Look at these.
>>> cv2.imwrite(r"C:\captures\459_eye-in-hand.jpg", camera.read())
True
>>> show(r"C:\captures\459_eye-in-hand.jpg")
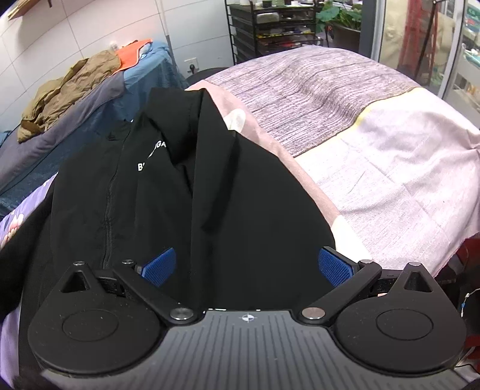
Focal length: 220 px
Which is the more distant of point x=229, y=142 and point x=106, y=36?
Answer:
point x=106, y=36
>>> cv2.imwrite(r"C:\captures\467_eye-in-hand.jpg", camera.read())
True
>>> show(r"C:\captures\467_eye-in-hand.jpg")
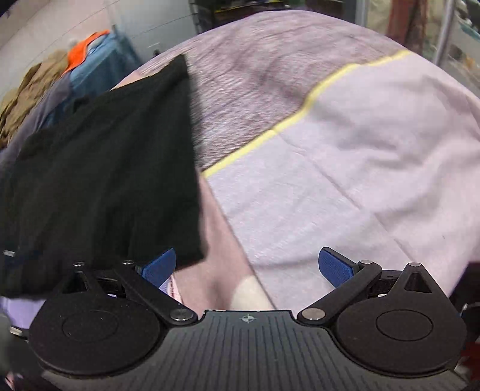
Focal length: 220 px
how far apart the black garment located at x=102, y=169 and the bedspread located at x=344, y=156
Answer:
29.3 centimeters
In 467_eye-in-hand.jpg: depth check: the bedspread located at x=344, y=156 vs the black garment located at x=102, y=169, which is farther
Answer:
the black garment
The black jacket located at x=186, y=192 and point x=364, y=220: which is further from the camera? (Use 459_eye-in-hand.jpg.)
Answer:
the black jacket located at x=186, y=192
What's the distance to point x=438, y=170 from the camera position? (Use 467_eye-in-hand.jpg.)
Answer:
16.2 centimeters
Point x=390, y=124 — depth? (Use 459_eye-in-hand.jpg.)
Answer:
32.5 centimeters
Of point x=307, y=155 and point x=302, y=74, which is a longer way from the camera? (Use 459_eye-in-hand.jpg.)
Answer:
point x=302, y=74
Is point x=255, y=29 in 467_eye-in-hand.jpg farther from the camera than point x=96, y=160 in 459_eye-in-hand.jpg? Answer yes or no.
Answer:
no
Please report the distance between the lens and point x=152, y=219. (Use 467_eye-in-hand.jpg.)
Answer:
20.3 centimeters
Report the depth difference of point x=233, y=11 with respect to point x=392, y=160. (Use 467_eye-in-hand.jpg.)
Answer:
52.9 centimeters
